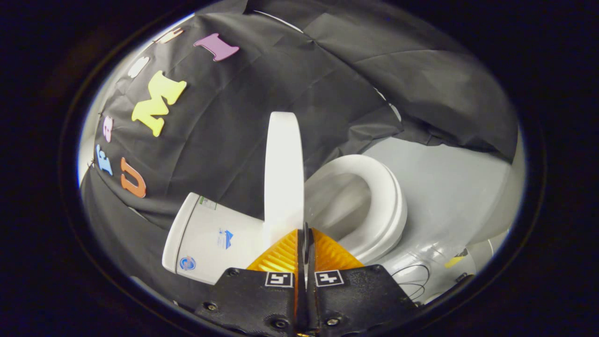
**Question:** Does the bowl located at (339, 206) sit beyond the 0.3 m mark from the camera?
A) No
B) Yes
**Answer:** B) Yes

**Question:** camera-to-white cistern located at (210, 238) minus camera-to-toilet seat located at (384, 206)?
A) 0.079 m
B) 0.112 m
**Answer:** A) 0.079 m

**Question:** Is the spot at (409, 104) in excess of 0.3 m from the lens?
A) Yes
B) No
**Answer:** A) Yes

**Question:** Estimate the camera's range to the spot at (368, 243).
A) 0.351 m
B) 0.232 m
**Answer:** B) 0.232 m

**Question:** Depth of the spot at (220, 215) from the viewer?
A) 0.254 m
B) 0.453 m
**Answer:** B) 0.453 m

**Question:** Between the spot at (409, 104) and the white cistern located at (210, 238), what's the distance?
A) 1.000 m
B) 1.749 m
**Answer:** A) 1.000 m

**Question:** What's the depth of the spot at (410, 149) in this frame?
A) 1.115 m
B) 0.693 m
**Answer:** B) 0.693 m

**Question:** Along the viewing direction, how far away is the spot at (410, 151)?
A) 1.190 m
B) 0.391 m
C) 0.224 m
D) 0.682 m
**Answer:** D) 0.682 m

